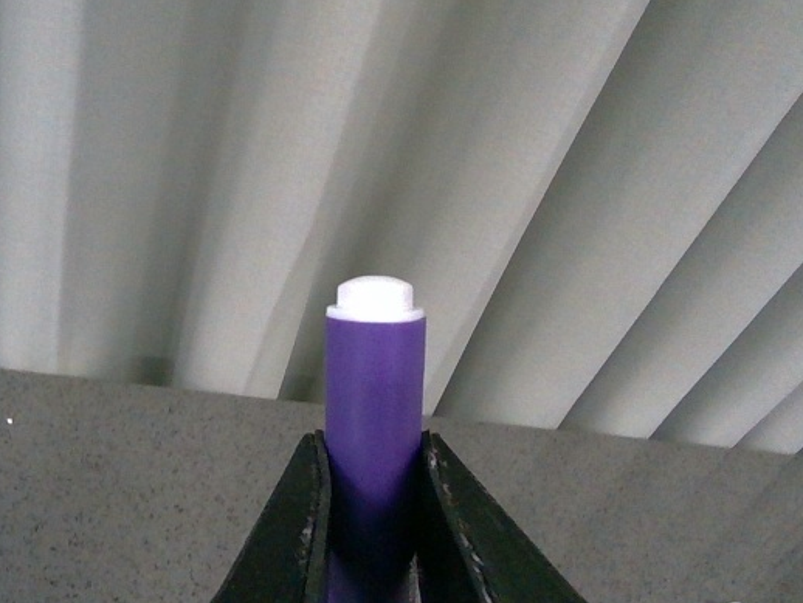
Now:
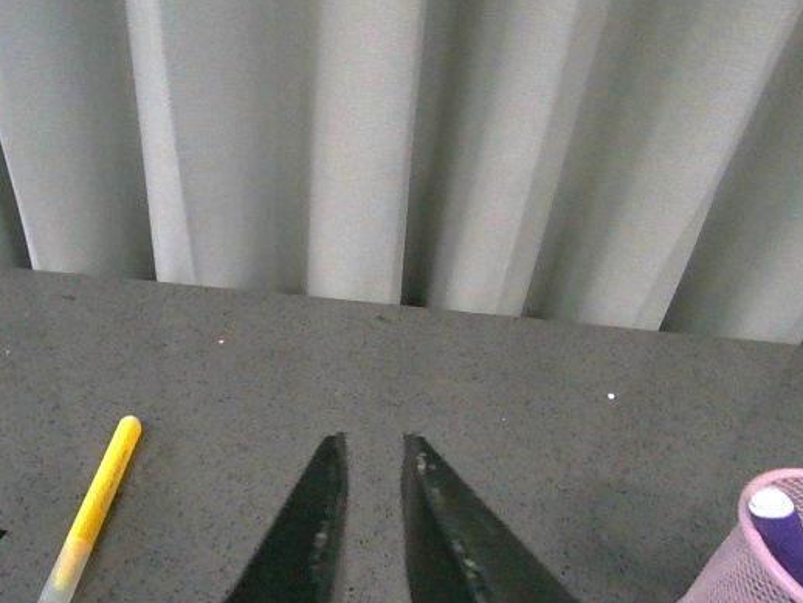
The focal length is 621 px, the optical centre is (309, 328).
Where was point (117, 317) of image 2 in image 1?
out of view
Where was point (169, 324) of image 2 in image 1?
out of view
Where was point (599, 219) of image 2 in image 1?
[198, 254]
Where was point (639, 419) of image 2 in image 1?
[189, 544]
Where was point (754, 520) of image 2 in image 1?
out of view
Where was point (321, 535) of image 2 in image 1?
on the gripper
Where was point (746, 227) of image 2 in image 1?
hidden
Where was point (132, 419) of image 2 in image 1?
out of view
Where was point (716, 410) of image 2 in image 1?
hidden
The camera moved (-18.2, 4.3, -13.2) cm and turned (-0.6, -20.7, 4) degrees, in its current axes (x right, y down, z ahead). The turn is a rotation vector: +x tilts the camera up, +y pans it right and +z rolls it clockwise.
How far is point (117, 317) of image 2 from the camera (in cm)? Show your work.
Same point in image 1: out of view, so can't triangulate
Depth ≈ 53.7 cm
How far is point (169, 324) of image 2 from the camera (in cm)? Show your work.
Same point in image 1: out of view, so can't triangulate
Depth ≈ 53.1 cm
